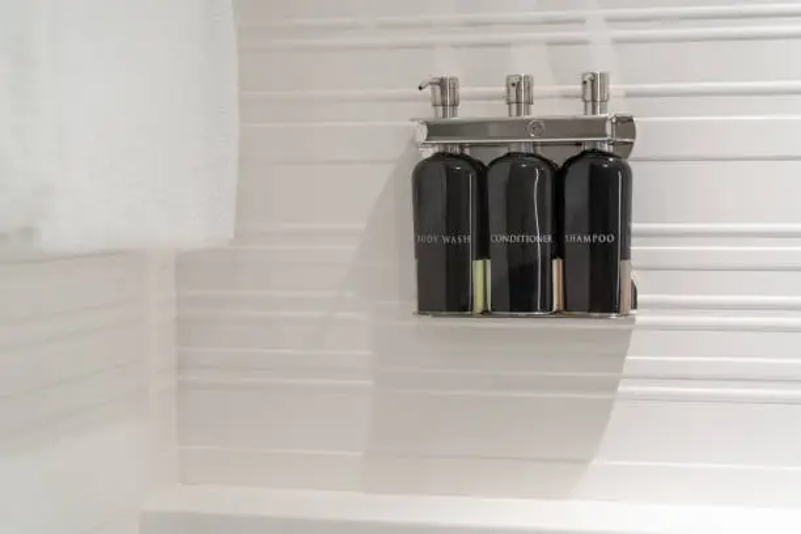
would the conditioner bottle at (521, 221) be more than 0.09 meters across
Nope.
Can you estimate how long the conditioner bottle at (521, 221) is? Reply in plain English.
I make the conditioner bottle at (521, 221) about 0.22 meters.
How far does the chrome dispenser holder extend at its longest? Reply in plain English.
Roughly 0.20 meters at its longest.
